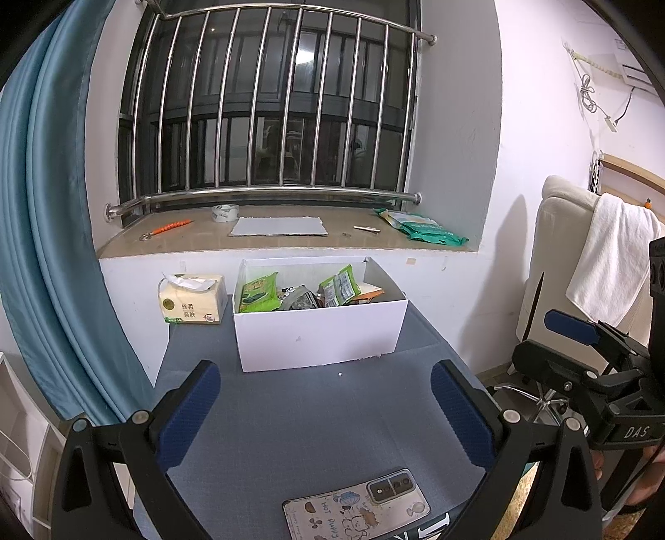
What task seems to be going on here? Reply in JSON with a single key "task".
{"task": "picking up or sorting packets with a two-jaw gripper at an open box"}

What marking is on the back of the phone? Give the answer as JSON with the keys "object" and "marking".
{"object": "phone", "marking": "small cartoon drawings"}

Estimate the depth separation of point (365,216) relative to the tissue pack at (192,299). In centimeters, please.
54.6 centimeters.

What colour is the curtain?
The curtain is blue.

Which is closest to the camera between the white box at (320,337) and the windowsill at (287,239)?
The white box.

